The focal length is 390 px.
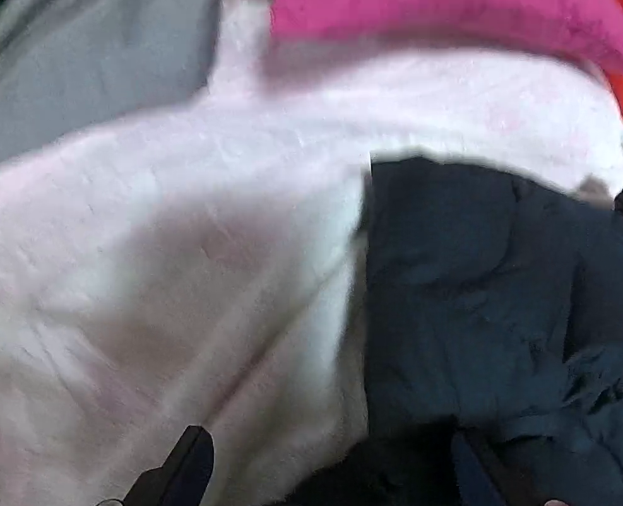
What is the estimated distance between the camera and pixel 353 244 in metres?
0.201

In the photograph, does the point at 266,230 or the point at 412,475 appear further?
the point at 266,230

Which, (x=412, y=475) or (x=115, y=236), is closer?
(x=412, y=475)

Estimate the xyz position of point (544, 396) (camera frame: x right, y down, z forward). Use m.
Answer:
(0.092, 0.053, 0.125)

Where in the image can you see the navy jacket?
(548,339)

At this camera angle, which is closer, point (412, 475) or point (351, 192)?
point (412, 475)

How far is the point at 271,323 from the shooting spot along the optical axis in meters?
0.170

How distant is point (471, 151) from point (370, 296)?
0.189 meters

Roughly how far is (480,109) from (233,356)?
0.294m

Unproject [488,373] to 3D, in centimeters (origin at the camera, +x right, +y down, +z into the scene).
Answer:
(6.7, 4.3, 13.0)

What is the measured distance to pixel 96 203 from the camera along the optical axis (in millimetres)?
231

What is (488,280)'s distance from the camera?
15.7cm

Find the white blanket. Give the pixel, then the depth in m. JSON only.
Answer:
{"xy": [74, 308], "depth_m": 0.178}

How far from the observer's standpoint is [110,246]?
0.204 metres

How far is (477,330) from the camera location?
140 mm

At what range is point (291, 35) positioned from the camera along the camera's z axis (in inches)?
8.12

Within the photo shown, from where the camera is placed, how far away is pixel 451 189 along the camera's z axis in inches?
7.61

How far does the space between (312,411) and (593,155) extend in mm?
374

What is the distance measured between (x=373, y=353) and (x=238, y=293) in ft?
0.231
